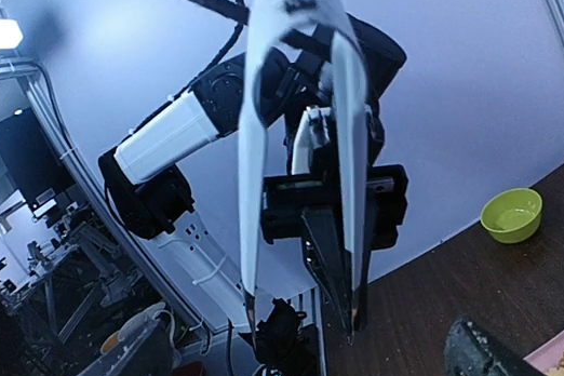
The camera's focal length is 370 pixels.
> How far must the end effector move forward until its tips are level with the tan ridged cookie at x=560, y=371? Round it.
10 centimeters.
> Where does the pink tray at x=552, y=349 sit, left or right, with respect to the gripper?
Right.
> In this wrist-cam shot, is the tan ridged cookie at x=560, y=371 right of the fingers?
Yes.
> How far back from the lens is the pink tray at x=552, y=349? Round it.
33 centimeters.
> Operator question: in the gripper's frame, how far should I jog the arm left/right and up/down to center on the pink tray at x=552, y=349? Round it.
Right 31 centimeters, down 27 centimeters.
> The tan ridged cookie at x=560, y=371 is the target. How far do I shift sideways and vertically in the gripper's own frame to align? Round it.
Right 30 centimeters, down 26 centimeters.
